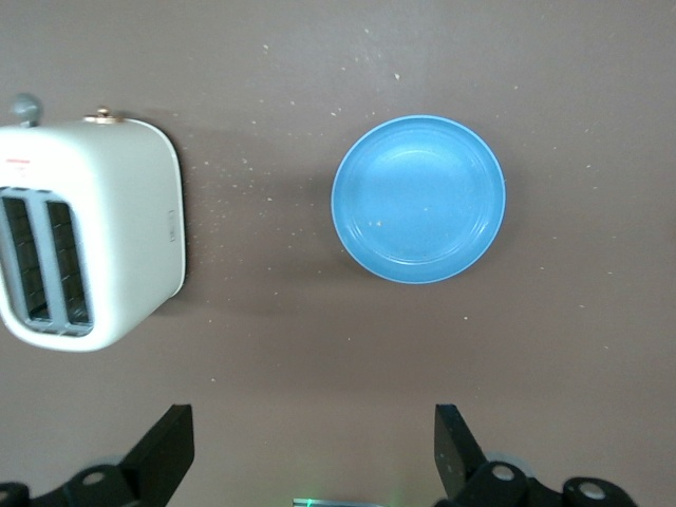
Suppose the image is mirrored across its vertical midline. Is the toaster then right or left of centre?
=> right
If the toaster were shoved to the right across the picture, would it head toward the middle or the edge?
=> the middle
